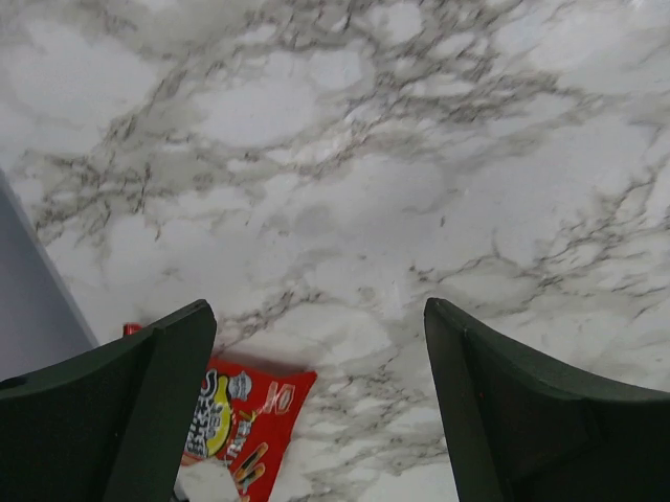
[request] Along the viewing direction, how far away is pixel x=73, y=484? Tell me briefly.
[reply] Estimated at 2.8 inches.
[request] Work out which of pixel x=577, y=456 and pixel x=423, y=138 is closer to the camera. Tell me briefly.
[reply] I'd say pixel x=577, y=456.
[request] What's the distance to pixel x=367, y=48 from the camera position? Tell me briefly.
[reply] Its depth is about 9.3 inches.
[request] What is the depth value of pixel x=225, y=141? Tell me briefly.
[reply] It's roughly 10.3 inches from the lens.
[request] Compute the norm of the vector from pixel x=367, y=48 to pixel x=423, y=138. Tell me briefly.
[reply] Best guess: 2.4 inches.
